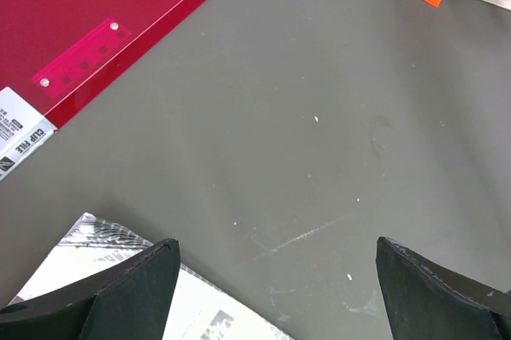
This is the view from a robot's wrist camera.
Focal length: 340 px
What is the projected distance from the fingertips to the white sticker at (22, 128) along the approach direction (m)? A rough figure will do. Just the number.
0.16
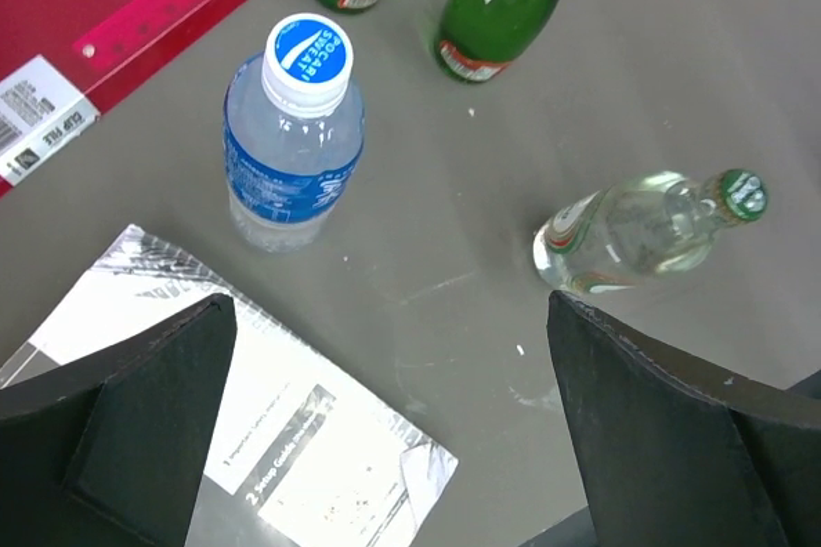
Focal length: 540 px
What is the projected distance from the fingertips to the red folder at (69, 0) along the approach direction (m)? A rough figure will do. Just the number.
0.27
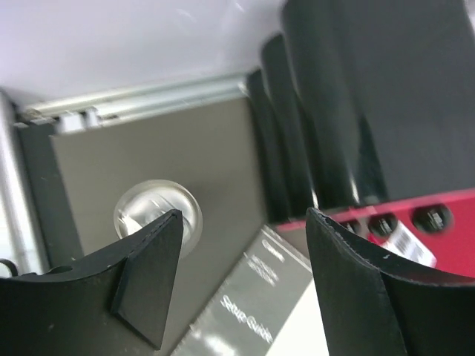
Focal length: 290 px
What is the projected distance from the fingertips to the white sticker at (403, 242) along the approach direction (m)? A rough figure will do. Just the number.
0.11
